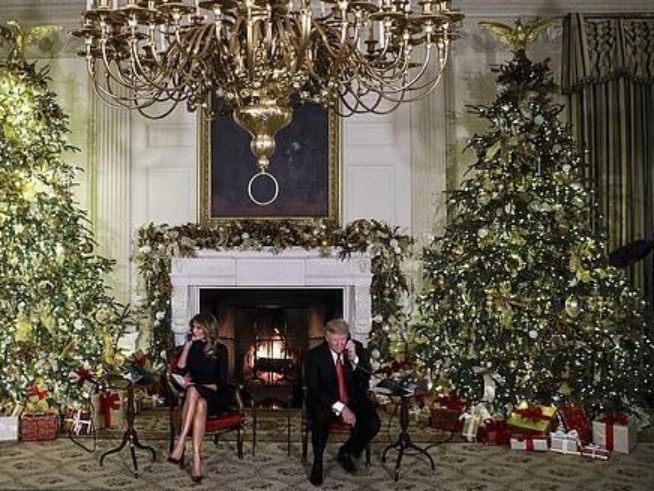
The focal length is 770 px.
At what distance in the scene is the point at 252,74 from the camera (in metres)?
3.98

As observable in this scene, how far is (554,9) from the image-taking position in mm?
8779

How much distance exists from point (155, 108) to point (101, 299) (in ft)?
8.09

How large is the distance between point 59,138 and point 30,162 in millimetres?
463

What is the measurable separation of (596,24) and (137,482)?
6.82 m

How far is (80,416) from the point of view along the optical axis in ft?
20.7

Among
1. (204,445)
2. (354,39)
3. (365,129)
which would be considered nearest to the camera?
(354,39)

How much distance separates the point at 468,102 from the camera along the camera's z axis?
8717mm

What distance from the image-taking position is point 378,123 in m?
8.62

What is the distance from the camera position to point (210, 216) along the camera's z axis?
847 cm

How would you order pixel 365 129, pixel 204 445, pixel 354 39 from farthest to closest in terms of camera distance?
pixel 365 129 > pixel 204 445 > pixel 354 39

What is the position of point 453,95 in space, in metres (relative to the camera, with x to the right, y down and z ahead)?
(1.40, -1.66, 8.72)

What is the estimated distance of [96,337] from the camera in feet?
23.0

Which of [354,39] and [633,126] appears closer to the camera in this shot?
[354,39]

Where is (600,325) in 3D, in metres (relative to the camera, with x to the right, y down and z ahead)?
(2.22, 0.65, 6.49)

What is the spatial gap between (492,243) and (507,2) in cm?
335

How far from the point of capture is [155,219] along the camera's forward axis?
336 inches

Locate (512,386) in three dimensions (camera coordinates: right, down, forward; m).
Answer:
(1.53, 1.17, 6.55)

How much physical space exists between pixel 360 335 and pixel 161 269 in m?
2.23

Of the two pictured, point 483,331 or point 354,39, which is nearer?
point 354,39

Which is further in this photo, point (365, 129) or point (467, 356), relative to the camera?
point (365, 129)

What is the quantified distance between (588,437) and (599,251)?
5.25 feet

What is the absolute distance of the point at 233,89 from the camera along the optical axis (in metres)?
4.52
